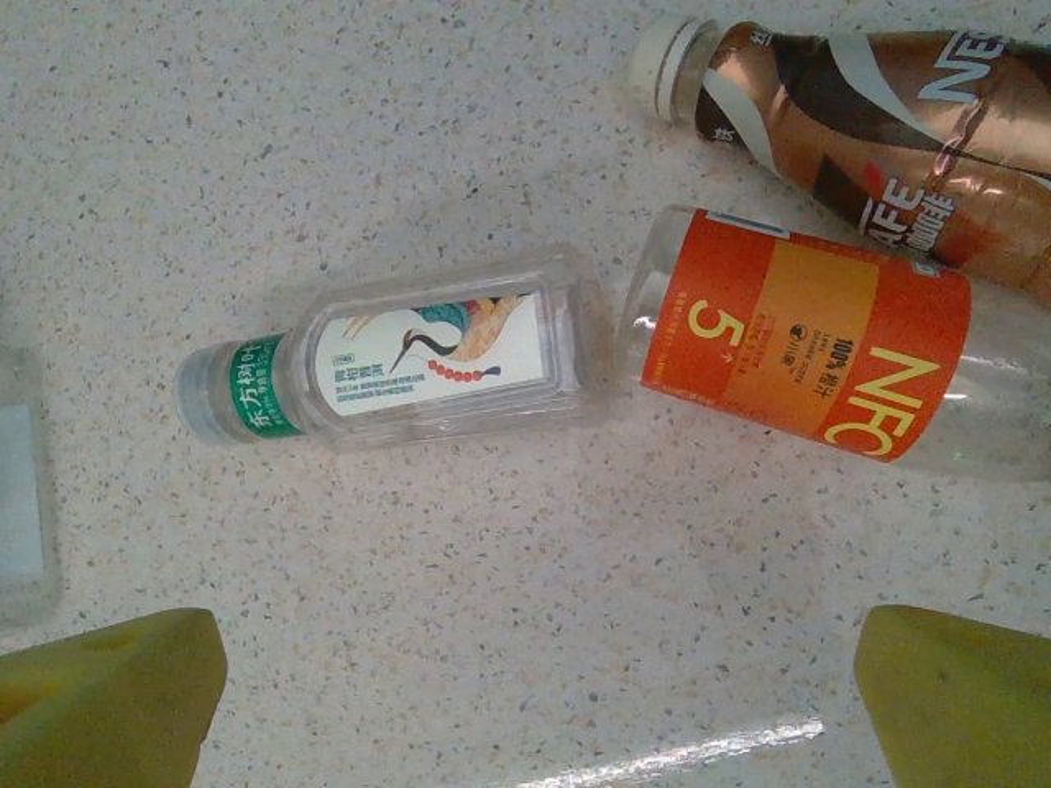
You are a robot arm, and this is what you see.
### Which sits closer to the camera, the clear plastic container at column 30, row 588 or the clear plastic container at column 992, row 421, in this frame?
the clear plastic container at column 992, row 421

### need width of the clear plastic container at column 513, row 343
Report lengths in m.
0.052 m

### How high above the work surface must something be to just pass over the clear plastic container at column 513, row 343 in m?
0.060 m

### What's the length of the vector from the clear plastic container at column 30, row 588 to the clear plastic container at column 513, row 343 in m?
0.306 m

